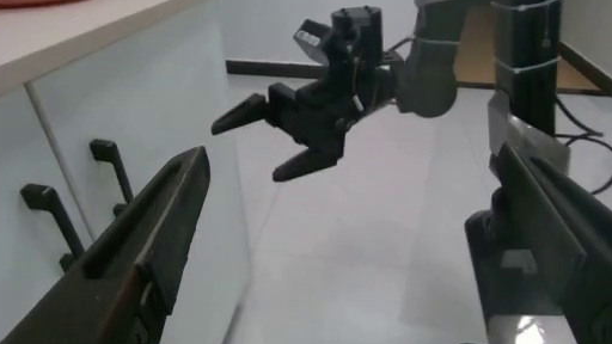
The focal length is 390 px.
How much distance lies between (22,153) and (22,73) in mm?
66

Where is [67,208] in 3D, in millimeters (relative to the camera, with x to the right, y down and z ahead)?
(-233, 36, 395)

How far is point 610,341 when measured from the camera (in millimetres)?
77

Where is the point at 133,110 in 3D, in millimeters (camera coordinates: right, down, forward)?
(-213, -76, 497)

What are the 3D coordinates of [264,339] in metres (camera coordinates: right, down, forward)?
(-0.100, 0.405, 0.949)

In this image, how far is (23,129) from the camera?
0.336m

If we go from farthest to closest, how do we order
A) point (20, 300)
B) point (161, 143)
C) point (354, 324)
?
point (354, 324) > point (161, 143) > point (20, 300)

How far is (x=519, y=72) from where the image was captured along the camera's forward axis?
40.8cm

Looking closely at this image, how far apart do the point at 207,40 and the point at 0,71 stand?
40.9 centimetres

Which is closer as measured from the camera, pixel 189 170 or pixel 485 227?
pixel 189 170

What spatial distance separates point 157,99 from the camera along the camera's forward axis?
0.552 metres

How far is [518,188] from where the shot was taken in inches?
4.40

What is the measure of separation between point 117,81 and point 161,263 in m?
0.432

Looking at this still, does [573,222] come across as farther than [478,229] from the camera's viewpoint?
No

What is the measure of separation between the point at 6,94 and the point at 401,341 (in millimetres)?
893

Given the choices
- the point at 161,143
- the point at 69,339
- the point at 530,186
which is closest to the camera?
the point at 69,339

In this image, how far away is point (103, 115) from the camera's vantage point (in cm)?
43.9

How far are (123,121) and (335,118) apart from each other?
253 mm

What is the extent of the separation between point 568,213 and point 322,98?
349mm

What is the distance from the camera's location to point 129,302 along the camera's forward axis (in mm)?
79

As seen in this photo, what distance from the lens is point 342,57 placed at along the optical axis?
1.317 feet

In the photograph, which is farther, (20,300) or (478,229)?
(478,229)

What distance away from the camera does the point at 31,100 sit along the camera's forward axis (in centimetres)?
34.1
